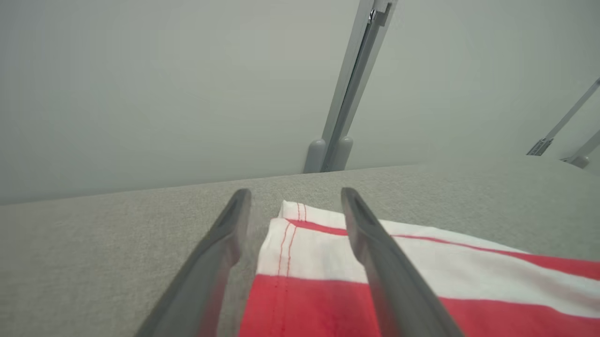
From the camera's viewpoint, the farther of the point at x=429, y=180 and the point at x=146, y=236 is the point at x=429, y=180.
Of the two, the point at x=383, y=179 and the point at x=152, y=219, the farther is the point at x=383, y=179.
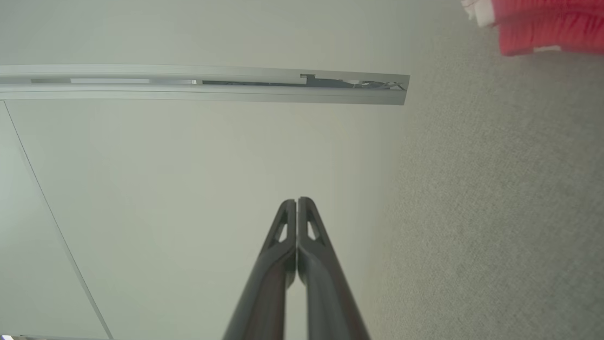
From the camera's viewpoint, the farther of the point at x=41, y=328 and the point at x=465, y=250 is the point at x=41, y=328.
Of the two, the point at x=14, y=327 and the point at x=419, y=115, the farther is the point at x=14, y=327.
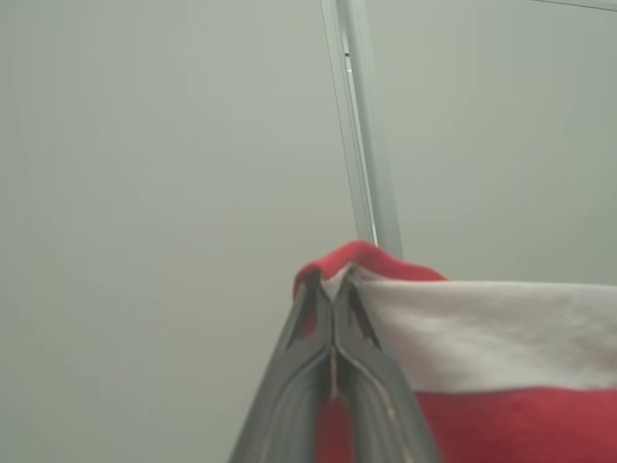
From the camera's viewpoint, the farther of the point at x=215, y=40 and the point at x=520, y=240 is the point at x=520, y=240.
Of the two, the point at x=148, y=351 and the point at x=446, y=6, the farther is the point at x=446, y=6.
